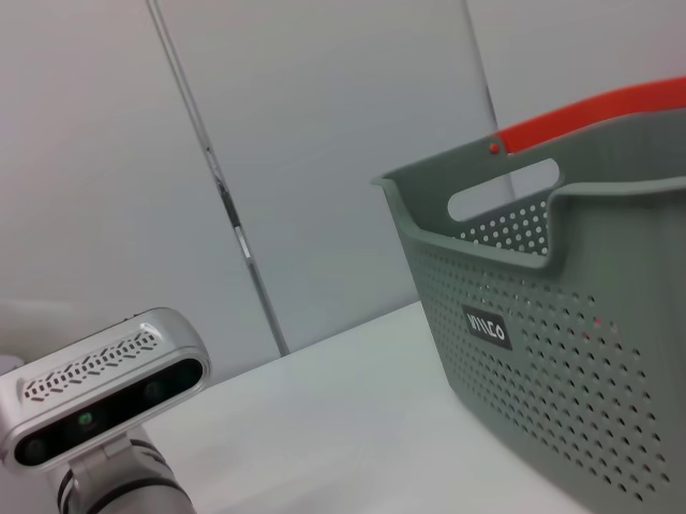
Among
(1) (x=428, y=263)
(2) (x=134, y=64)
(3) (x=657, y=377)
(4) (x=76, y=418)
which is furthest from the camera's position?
(2) (x=134, y=64)

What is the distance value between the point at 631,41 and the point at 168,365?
0.77 metres

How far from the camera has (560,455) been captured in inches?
14.57

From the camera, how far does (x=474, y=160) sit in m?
0.57

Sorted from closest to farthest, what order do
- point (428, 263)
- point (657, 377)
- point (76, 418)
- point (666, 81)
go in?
point (657, 377) < point (76, 418) < point (428, 263) < point (666, 81)

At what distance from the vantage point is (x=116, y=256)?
74.7cm

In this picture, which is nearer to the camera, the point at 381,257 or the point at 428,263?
the point at 428,263

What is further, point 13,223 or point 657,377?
point 13,223

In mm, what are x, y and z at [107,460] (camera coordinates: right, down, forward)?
(-120, 101, 326)

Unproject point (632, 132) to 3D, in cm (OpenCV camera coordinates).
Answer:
(24.6, -11.0, 57.0)

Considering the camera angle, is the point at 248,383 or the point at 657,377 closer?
the point at 657,377

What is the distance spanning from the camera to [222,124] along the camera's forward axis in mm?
746

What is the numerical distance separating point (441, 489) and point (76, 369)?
0.25m

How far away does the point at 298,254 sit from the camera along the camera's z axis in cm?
79.7

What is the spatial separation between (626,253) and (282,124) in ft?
1.85

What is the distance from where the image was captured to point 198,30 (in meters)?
0.72

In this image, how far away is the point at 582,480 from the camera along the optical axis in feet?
1.17

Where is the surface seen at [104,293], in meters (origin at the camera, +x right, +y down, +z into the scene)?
(-0.282, 0.041, 0.752)

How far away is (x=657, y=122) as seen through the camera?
1.799 feet

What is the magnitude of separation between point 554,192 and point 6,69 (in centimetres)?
62.8

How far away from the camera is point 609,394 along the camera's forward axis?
0.991ft

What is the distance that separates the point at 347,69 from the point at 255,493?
0.49 m

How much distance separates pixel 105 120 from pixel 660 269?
0.63 m
